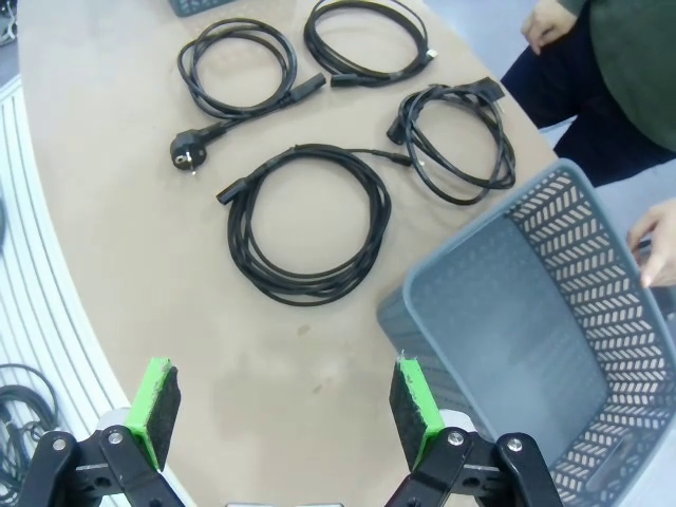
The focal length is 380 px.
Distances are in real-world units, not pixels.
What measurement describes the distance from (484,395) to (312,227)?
9.90 inches

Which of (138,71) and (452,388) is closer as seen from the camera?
(452,388)

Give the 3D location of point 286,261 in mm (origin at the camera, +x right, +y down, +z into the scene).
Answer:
(-51, -2, 377)

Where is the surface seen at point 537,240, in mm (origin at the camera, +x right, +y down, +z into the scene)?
(227, -27, 400)

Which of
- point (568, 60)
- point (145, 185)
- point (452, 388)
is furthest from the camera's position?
point (568, 60)

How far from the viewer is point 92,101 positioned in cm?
38.8

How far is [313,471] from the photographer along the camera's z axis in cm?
33.4

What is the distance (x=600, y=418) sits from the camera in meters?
0.367

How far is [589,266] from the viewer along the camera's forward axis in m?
0.346

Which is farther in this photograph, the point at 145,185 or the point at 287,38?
the point at 287,38

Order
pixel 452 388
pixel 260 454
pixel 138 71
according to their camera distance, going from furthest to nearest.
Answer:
pixel 138 71 > pixel 260 454 > pixel 452 388

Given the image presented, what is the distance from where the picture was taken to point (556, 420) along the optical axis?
37.2 centimetres

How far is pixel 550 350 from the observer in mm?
390

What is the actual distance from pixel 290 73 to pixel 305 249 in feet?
0.683

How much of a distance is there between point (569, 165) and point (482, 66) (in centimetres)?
25.8

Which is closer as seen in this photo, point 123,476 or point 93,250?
point 123,476

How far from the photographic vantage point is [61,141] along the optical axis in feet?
1.220

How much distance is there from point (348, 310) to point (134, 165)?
282mm

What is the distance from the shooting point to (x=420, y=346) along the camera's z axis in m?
0.276

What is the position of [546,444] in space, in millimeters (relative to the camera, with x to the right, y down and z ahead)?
(240, 208, 364)

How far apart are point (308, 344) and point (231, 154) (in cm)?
21.6

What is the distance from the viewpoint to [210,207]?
1.242 feet

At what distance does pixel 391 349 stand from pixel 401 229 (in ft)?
0.408
